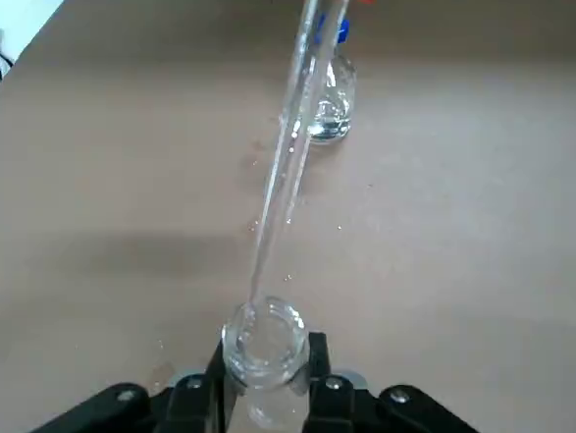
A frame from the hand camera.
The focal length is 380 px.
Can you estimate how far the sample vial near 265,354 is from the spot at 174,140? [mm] roughly 319 mm
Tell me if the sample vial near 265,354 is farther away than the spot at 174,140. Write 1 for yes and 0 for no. 0
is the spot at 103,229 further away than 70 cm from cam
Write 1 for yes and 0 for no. 0
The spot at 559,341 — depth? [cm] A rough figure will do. Close to 26 cm.
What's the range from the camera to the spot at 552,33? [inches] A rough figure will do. 19 in or so.
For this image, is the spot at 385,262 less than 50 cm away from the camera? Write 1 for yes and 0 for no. 1
